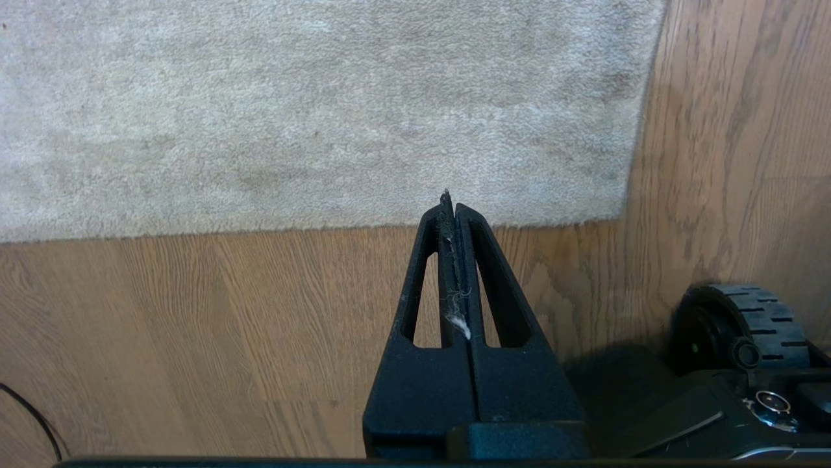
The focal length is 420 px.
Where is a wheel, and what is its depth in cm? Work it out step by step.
Pixel: (728, 314)
Edges: (670, 330), (798, 323)
Size in pixels = √((798 − 670)² + (330 − 323)²) = 128 px
Real size ≈ 14.1 cm
Depth = focal length × real size ÷ size in pixels = 420 × 14.1 ÷ 128 = 46.3 cm
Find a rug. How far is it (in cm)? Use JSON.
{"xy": [226, 116], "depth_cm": 44.4}
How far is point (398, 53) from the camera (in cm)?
41.3
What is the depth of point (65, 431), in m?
0.678
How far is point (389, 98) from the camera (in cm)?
43.2
